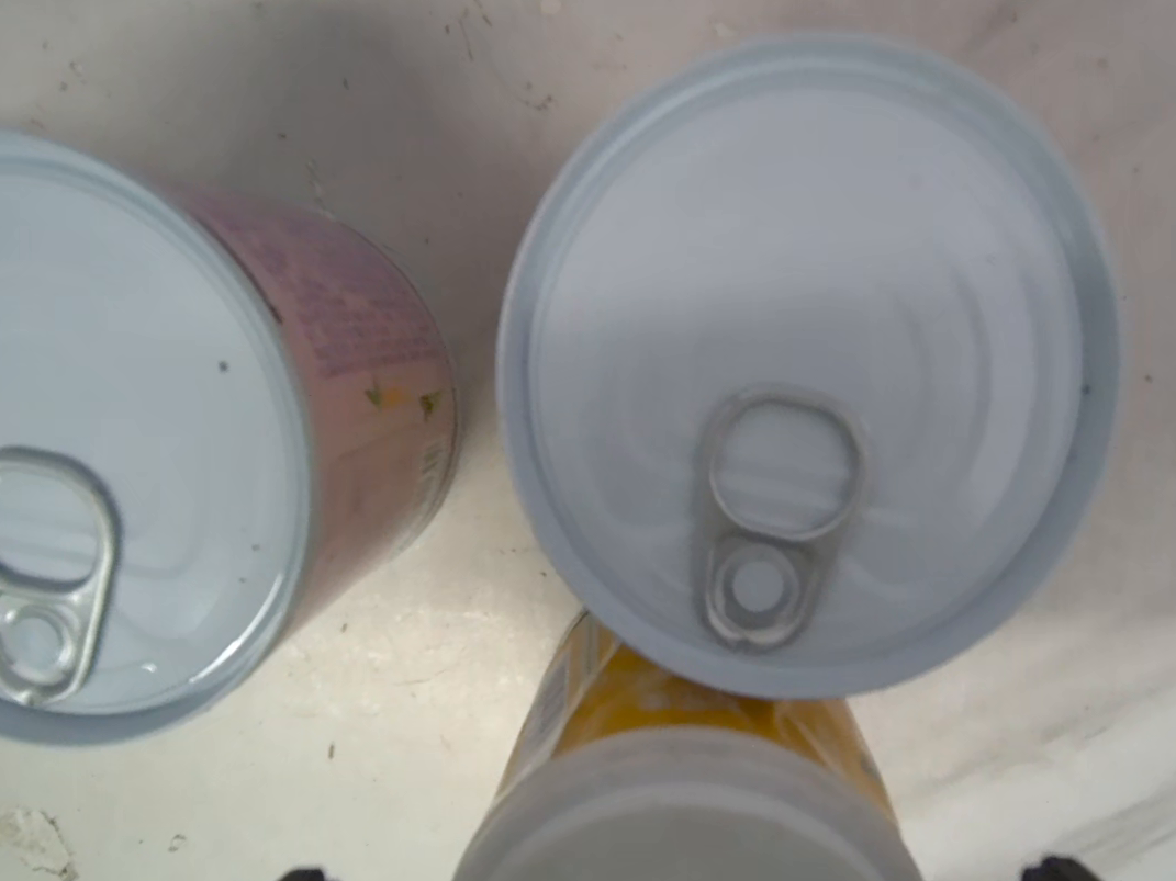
Input: Find the true width of the white-topped can near [808, 336]. Measure in m.
Output: 0.077
Input: Work out how far the white-topped can near [808, 336] is from the camera's viewpoint. Measure in m.
Output: 0.091
